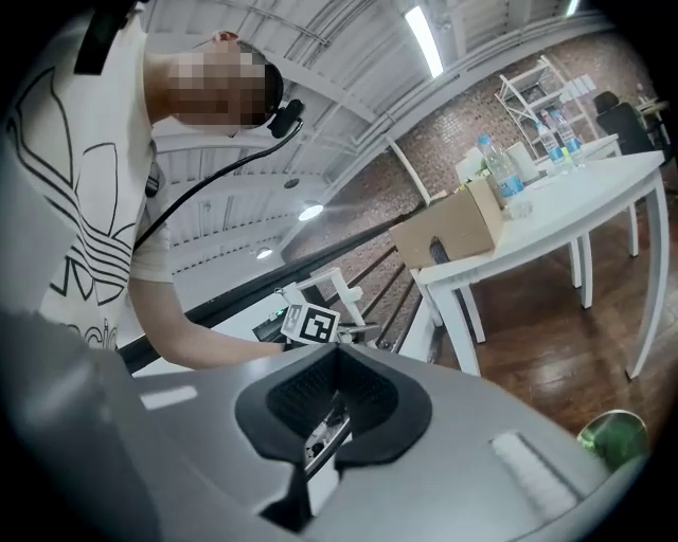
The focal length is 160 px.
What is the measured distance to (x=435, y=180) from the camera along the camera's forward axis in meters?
2.17

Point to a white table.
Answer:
[551, 217]

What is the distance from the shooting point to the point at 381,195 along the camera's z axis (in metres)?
2.77

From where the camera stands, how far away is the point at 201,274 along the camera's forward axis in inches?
135.08

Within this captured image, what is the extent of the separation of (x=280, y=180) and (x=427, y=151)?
99.41 inches

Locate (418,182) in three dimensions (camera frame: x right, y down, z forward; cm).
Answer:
(126.3, -140.7, 225.8)

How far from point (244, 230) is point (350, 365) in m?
4.21

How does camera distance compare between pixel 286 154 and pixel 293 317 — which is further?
pixel 286 154

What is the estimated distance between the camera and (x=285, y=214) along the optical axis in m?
3.96

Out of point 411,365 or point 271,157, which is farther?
point 271,157

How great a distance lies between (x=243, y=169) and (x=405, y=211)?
8.935ft

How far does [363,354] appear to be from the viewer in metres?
0.09

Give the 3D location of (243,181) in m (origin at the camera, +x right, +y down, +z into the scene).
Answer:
(-1.493, -1.348, 2.052)

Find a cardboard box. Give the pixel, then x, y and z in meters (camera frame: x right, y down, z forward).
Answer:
[449, 228], at (0.244, -0.093, 0.314)

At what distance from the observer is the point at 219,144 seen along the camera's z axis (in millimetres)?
1196

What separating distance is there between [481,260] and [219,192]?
2731 millimetres

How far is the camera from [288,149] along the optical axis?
6.757ft

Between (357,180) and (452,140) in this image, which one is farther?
(357,180)

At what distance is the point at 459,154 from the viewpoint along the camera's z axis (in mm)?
1785
